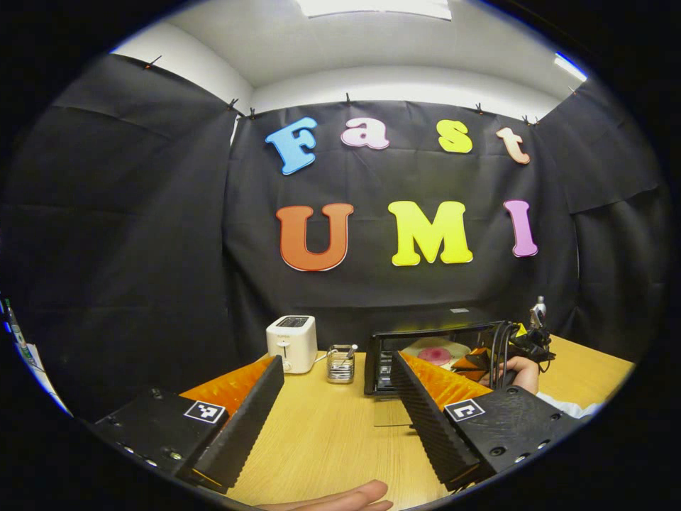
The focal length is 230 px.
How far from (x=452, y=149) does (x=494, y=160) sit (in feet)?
0.750

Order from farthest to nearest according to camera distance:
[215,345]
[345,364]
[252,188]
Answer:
1. [252,188]
2. [215,345]
3. [345,364]

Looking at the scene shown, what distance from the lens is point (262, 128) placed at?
94.7 centimetres

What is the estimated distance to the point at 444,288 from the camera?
786 millimetres

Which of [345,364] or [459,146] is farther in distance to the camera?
[459,146]

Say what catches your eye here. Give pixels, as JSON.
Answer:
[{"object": "table", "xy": [328, 440]}]

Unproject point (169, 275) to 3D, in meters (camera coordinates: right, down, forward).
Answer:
(-0.570, 0.071, 0.595)

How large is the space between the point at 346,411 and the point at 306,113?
1356 millimetres

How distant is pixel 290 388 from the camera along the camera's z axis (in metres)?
0.457

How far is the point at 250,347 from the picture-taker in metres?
0.849

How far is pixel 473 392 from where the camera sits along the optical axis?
0.077 metres

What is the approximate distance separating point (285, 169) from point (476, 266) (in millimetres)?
933

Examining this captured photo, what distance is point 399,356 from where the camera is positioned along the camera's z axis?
0.133m

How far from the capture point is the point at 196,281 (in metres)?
0.692

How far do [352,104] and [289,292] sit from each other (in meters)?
1.111

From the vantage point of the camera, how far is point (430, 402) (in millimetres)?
75

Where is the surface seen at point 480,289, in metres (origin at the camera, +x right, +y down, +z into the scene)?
(0.553, 0.151, 0.763)
